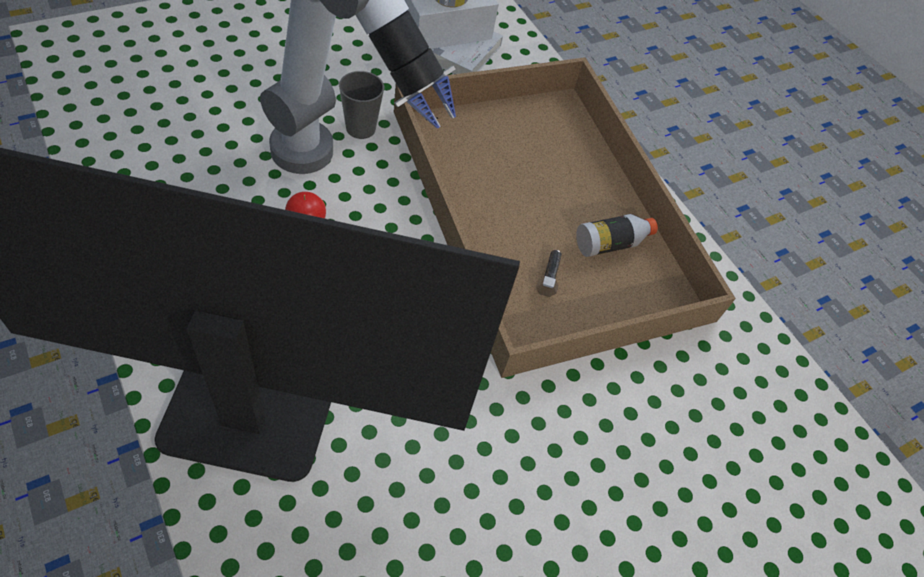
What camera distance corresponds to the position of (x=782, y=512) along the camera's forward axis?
1.078 metres

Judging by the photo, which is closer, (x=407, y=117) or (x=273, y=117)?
(x=273, y=117)

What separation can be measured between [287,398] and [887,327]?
2002 millimetres

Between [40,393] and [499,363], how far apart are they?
51.83 inches

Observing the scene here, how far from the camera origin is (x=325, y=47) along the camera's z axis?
43.48 inches

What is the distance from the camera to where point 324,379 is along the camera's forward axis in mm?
914

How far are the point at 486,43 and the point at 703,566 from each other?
1082 mm

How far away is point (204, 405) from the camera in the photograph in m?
1.045

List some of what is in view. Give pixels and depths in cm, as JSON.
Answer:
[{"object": "bolt", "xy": [549, 278], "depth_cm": 121.7}, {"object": "box", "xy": [454, 21], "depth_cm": 147.6}]

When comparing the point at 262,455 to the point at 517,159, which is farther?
the point at 517,159

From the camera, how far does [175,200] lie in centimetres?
66.5

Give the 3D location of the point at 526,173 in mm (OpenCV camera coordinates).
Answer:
(122, -217, 1386)

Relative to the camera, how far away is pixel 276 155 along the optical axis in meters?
1.294

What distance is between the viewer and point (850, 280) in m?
2.380

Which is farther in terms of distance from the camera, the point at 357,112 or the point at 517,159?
the point at 517,159

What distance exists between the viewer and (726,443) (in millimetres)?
1129

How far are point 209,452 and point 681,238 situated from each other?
0.842 m

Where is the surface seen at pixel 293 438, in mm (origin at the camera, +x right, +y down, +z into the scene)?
(-238, 212, 1034)
